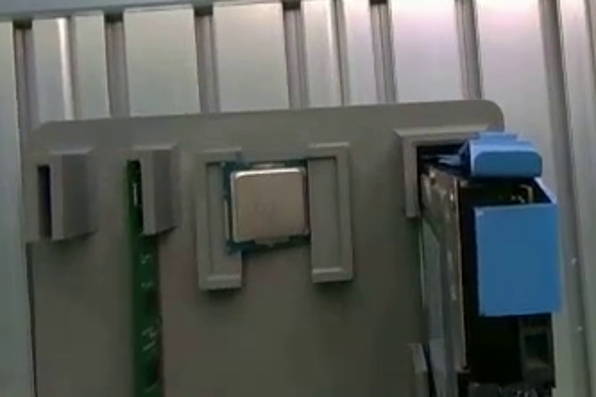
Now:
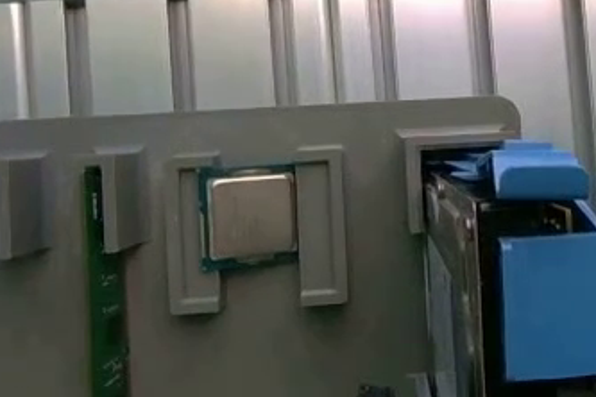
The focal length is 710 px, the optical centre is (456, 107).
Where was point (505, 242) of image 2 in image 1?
[478, 210]
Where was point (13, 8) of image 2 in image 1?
[60, 22]
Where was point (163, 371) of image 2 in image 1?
[192, 339]
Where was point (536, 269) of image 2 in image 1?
[502, 230]
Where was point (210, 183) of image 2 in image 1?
[233, 175]
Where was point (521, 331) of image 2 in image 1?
[491, 278]
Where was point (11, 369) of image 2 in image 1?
[59, 337]
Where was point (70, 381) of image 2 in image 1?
[111, 348]
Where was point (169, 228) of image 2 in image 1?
[197, 214]
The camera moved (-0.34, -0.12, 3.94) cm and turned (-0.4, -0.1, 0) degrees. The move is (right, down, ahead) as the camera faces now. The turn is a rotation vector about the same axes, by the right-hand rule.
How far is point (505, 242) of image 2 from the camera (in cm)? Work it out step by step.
Same point in image 1: (478, 210)
Lens distortion: small
Without the rotation = (478, 210) rotated by (0.4, 0.1, 0) degrees = (479, 205)
Parallax in y = 205 - 242 = -37 px
Pixels from centre = 205 - 107 = 98 px
Depth = (focal length · move down - pixels from centre · move ahead) / parallax = (710 · (-0.12) - 98 · 3.94) / (-37) = (-85.2 - 386.12) / (-37) = -471.32 / (-37) = 12.7 cm
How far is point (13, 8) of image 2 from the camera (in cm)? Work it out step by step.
Same point in image 1: (60, 22)
Lens distortion: too large to triangulate
Estimated depth ≈ 27.2 cm
